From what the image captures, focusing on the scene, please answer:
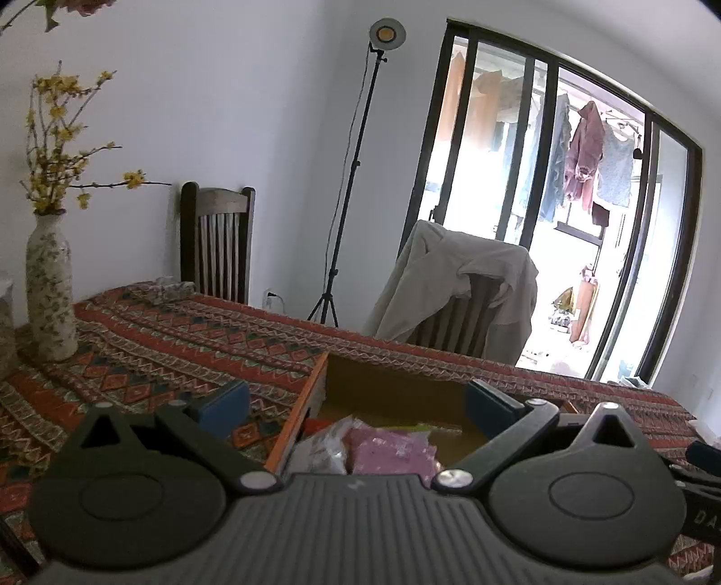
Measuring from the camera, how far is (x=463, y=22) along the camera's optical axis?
1.516 metres

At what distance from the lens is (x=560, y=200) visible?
7.236ft

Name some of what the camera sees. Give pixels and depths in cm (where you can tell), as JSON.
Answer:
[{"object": "flowered vase", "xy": [50, 288]}, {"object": "red patterned cloth", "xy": [180, 342], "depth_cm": 45.9}, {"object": "pink packet", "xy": [390, 452], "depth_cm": 23.6}, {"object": "open cardboard box", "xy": [388, 383], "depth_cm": 39.2}, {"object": "clear crinkled wrapper", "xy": [318, 450]}]

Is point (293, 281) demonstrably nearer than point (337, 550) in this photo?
No

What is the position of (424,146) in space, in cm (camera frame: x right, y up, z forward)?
(38.6, 88.5, 179.0)

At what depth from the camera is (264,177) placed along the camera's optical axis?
1.210m

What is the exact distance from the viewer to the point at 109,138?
42.9 centimetres

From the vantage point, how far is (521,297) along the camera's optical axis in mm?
1079

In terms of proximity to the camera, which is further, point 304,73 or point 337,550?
point 304,73

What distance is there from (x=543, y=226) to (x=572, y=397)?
7.376 ft

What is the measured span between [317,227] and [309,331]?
4.336 feet

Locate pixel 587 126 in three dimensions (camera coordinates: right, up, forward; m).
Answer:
(1.928, 1.458, 2.066)

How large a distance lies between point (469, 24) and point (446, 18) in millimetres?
153

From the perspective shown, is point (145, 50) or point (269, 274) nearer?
point (145, 50)

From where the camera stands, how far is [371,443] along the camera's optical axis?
0.242 m

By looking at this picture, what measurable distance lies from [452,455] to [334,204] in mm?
1631

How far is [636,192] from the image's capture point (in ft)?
7.317

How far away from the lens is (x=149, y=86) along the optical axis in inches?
18.52
